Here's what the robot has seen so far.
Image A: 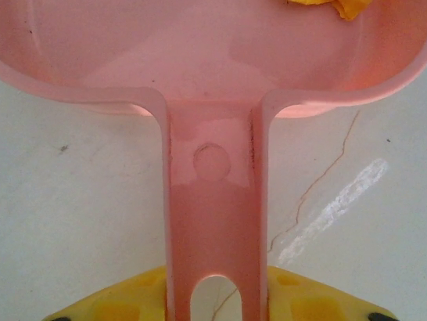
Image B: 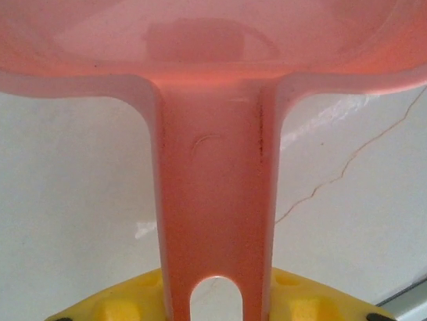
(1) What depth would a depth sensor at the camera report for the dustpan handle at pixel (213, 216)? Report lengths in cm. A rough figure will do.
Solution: 7 cm
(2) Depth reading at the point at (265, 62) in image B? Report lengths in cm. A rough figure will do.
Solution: 10 cm
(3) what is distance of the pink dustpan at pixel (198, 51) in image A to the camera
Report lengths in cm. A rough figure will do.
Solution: 11 cm
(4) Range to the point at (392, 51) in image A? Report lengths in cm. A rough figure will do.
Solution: 10 cm
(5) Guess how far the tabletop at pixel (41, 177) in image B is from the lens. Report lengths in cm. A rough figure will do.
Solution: 10 cm
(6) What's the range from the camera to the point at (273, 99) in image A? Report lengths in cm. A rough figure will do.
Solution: 7 cm
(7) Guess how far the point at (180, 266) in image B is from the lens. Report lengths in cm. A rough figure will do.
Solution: 7 cm
